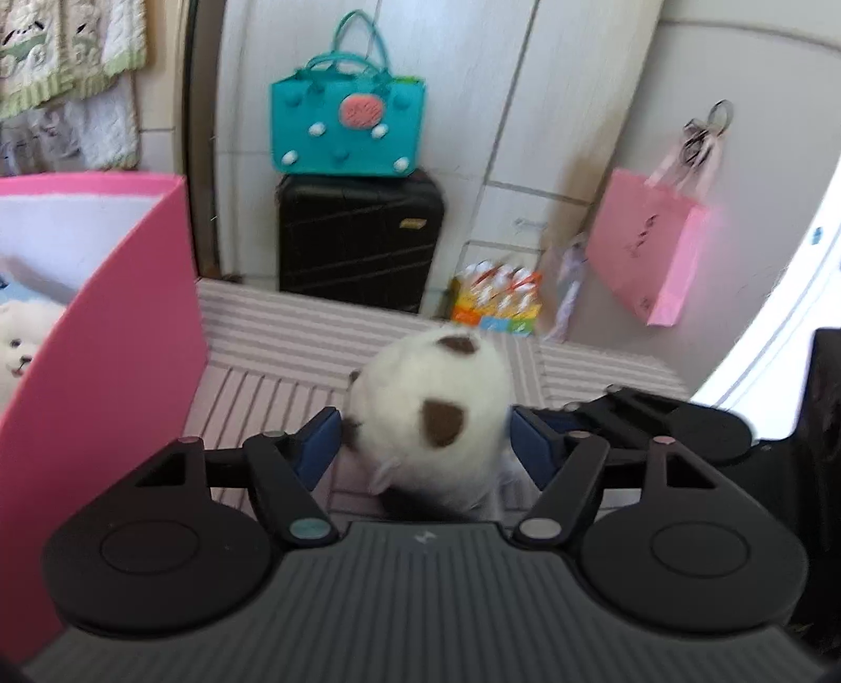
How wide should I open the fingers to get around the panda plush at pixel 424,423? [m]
Around 0.064 metres across.

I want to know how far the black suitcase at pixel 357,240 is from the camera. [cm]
Close to 75.7 centimetres.

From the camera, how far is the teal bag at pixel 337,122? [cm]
Looks like 63.3 centimetres.

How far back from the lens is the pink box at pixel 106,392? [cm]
I'd estimate 9.4 centimetres.

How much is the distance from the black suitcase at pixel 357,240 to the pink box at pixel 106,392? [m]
It's about 0.690 metres.

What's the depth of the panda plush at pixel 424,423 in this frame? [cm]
13.5 centimetres or so.

